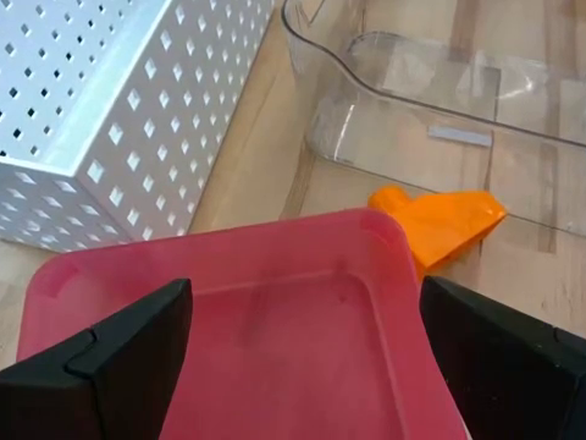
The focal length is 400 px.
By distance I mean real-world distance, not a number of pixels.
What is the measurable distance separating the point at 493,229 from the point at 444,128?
0.315 feet

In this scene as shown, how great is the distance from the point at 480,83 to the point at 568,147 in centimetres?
8.0

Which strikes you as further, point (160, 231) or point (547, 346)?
point (160, 231)

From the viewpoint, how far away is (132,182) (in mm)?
190

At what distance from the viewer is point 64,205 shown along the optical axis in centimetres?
17.9

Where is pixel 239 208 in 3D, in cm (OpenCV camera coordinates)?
(-3.8, -0.8, 27.7)

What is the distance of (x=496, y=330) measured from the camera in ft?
0.251

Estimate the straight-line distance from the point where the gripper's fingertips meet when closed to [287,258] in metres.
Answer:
0.122

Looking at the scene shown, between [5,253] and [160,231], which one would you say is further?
[5,253]

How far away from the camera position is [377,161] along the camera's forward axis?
0.291 metres

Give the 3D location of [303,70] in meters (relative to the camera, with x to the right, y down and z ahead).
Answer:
(0.008, -0.127, 0.337)

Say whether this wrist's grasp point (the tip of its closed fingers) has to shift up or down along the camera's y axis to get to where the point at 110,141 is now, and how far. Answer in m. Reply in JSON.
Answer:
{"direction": "up", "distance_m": 0.054}

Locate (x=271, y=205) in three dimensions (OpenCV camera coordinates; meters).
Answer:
(-0.015, -0.010, 0.277)

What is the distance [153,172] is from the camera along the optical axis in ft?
0.681

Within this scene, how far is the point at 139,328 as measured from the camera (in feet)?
0.239

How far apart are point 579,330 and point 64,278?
28.8cm

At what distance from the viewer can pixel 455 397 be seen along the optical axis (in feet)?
0.299

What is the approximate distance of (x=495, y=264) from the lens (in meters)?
0.252

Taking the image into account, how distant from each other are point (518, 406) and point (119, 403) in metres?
0.070

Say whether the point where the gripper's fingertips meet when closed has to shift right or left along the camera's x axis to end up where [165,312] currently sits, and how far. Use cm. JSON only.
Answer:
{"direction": "left", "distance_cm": 3.2}

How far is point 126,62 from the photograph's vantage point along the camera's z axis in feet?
1.133

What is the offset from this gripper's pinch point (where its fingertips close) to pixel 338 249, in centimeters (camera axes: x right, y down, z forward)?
(2.2, -0.3, 12.2)

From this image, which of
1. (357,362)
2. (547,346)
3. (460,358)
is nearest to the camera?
(547,346)

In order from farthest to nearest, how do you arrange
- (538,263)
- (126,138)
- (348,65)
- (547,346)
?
(348,65) > (538,263) > (126,138) > (547,346)

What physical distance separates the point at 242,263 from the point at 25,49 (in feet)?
0.737

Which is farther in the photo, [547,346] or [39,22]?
[39,22]

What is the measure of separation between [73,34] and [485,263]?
1.167 ft
